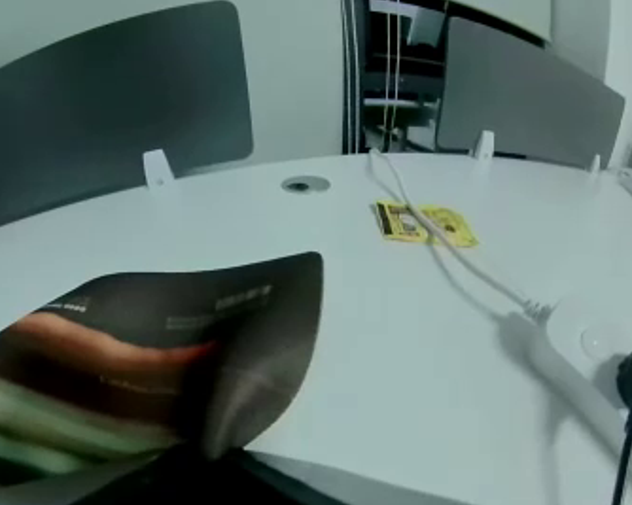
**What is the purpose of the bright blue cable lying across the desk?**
The cable lying across the desk is white or pale grey rather than bright blue, and its purpose is not evident from the photo.

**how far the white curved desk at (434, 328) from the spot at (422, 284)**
4.6 cm

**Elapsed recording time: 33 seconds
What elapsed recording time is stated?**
The stated elapsed recording time is 33 seconds.

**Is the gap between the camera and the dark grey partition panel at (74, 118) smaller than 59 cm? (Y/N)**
Y

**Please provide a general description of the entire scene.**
The photo shows a white desk with a curved edge and dark grey panels standing along its far side. A yellow packet lies on the desk with a pale cable running across it, and a white device is partly visible at the right. In the lower left, a dark, glossy, curved object with printed markings occupies the foreground.

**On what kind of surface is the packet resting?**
It is resting on a smooth white desk.

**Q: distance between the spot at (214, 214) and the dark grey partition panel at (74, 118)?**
27.3 cm

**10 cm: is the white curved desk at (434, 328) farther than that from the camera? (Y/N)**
Y

